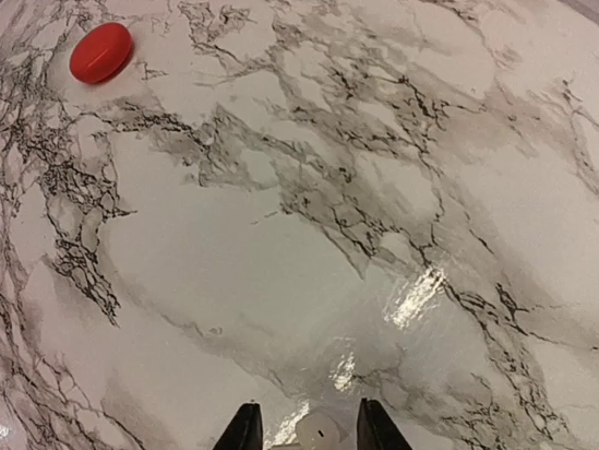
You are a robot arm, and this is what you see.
[request] Farther one, the spot at (262, 363) or the spot at (146, 121)?
[a] the spot at (146, 121)
[b] the spot at (262, 363)
[reply] [a]
[request] What distance is the spot at (348, 222) from the camera at?
[a] 15.9 centimeters
[b] 9.8 centimeters
[reply] [a]
[request] Compare the depth of the spot at (212, 64) and the spot at (370, 345). Which is farther?
[a] the spot at (370, 345)
[b] the spot at (212, 64)
[reply] [b]
[request] I need the actual distance from the spot at (212, 64) to the spot at (585, 103), not the on-screen one.
[a] 12.8 centimeters
[b] 21.1 centimeters
[reply] [b]
[request] Find the depth of the spot at (60, 114).
[a] 22.5 centimeters
[b] 44.8 centimeters
[c] 31.8 centimeters
[reply] [a]
